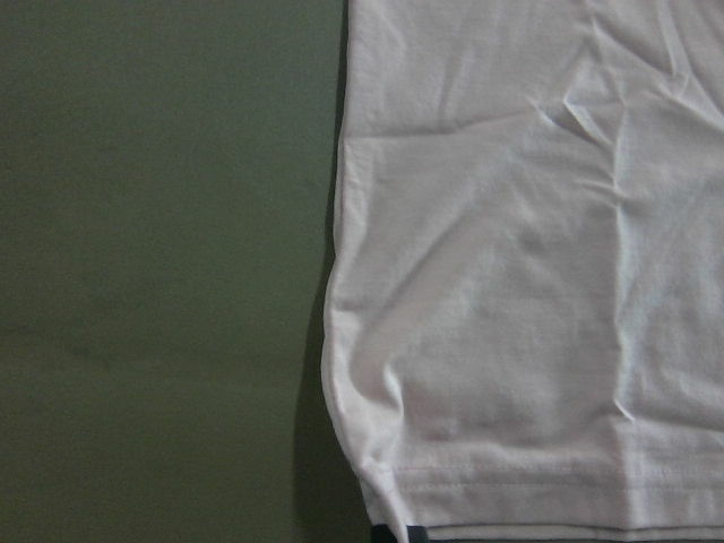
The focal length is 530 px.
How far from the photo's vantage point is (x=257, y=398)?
0.538ft

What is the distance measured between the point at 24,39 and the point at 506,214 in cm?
16.4

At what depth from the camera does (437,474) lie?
171 millimetres

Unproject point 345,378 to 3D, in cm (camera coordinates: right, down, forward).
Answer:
(-0.5, 3.3, 16.6)

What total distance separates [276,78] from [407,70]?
1.77 inches

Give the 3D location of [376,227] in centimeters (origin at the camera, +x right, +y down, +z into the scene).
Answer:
(0.4, -1.6, 17.5)

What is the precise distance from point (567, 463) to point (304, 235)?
11.8cm

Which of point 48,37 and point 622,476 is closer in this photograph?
point 48,37

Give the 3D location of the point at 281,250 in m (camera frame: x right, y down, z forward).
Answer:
(-0.026, -0.008, 0.170)

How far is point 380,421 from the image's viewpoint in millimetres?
166

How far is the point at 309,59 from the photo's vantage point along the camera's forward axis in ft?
0.580

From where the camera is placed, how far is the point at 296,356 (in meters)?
0.167

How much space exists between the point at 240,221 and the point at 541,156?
107 mm

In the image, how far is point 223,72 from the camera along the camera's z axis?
171mm

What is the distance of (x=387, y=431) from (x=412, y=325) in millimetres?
35

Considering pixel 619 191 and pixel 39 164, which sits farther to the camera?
pixel 619 191

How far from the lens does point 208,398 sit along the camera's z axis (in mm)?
162

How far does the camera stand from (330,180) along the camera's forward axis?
175 millimetres

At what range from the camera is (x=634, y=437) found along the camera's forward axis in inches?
7.31

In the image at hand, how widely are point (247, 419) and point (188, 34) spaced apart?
12.4 centimetres
